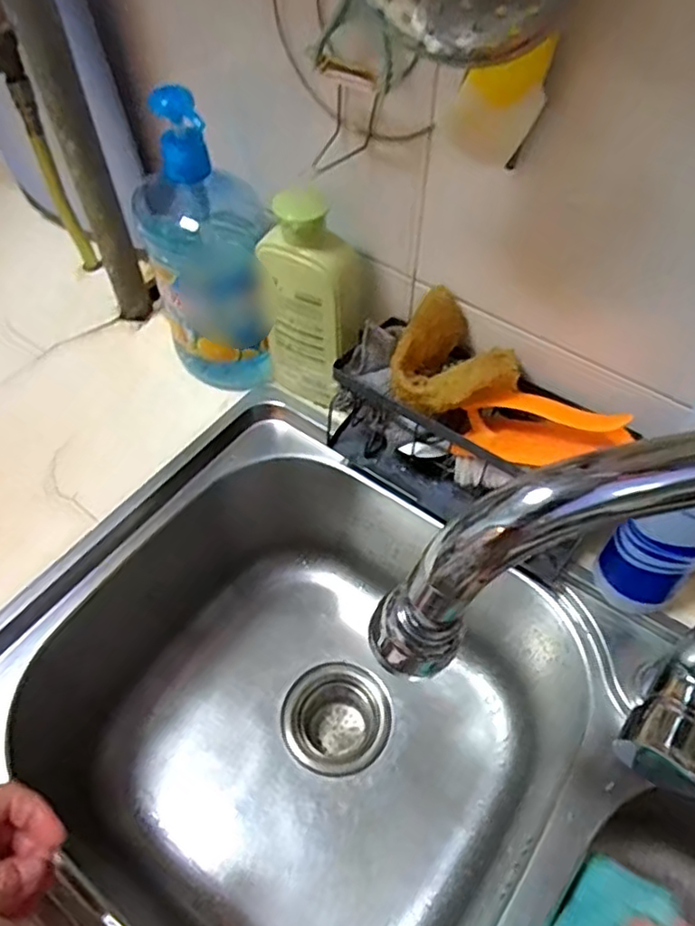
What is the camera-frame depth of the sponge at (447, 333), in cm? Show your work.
Edge pixels: (421, 298), (515, 389)
True size parallel to the image plane ≈ 10.3 cm
Size in pixels = √((515 − 421)² + (389 − 298)²) = 131 px
Focal length ≈ 640 px
Distance = focal length × true size ÷ size in pixels = 640 × 10.3 ÷ 131 = 50.3 cm
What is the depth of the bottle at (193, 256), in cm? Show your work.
Edge pixels: (156, 86), (257, 387)
True size parallel to the image plane ≈ 28.1 cm
Size in pixels = √((257 − 156)² + (387 − 86)²) = 317 px
Distance = focal length × true size ÷ size in pixels = 640 × 28.1 ÷ 317 = 56.7 cm
